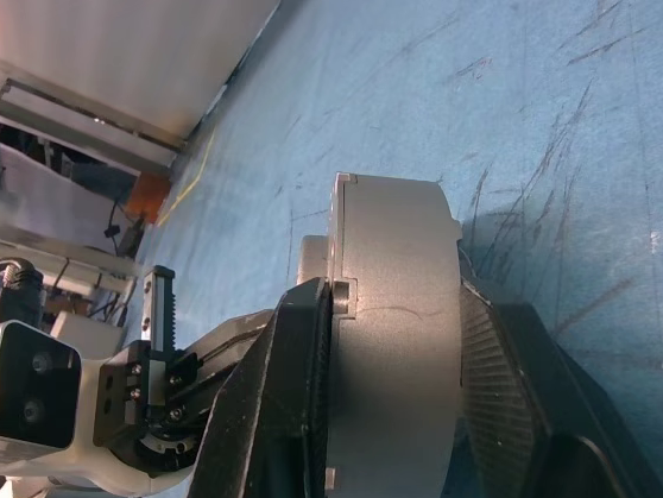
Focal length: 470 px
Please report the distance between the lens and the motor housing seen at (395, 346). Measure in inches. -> approx. 3.4 in
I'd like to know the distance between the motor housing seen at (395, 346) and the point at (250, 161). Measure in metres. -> approx. 0.449 m
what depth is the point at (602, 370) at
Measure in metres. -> approx. 0.115 m
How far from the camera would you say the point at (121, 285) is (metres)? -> approx. 1.025 m
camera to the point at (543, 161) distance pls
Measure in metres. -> approx. 0.154 m
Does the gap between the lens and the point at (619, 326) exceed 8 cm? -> yes
